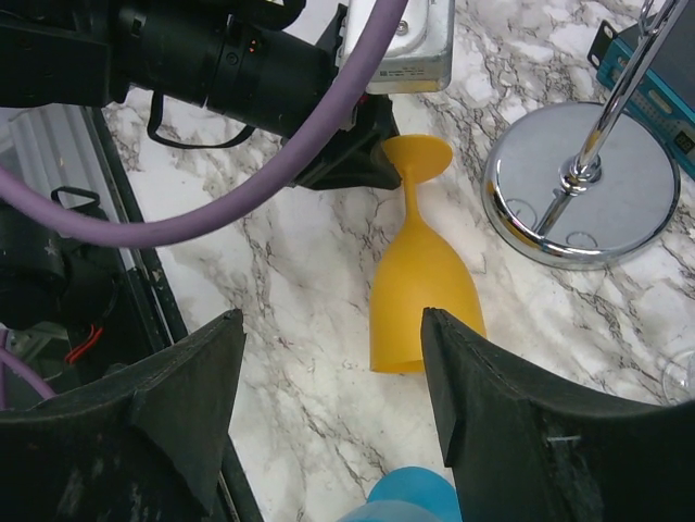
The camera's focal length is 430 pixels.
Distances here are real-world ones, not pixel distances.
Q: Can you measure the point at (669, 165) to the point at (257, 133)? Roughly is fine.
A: 367 millimeters
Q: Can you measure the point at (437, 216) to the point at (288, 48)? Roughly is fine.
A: 199 millimeters
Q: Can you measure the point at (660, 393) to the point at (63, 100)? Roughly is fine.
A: 401 millimeters
